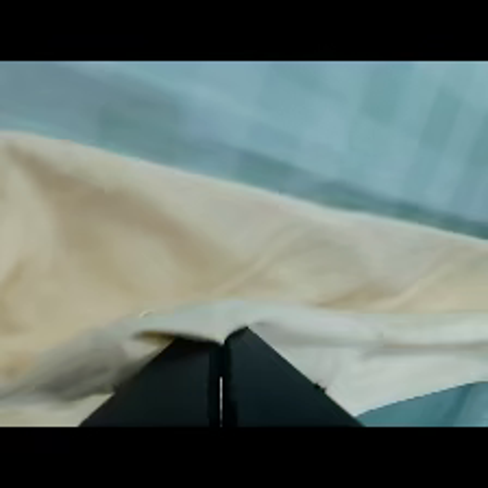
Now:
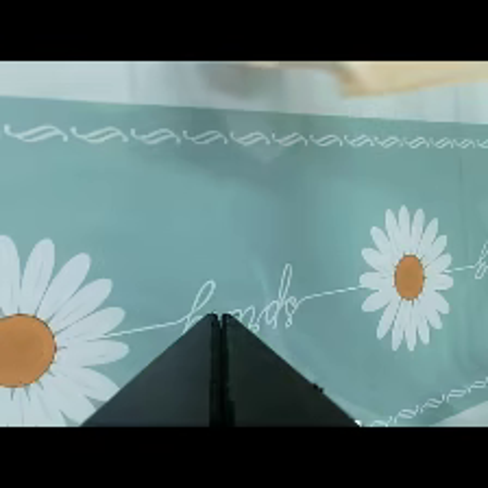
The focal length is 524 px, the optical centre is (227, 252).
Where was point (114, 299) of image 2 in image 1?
out of view
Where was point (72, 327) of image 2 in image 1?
out of view
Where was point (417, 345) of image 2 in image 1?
out of view
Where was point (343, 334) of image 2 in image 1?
out of view
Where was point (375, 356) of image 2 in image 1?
out of view
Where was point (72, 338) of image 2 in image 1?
out of view
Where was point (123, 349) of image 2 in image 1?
out of view
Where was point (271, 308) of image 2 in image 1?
out of view
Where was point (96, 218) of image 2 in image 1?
out of view
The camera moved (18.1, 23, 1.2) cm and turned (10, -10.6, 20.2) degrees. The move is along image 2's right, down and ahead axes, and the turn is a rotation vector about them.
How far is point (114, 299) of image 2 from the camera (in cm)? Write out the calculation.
Same point in image 1: out of view, so can't triangulate
Depth by eye ≈ 30.2 cm
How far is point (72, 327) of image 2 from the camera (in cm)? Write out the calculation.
Same point in image 1: out of view, so can't triangulate
Depth by eye ≈ 28.8 cm
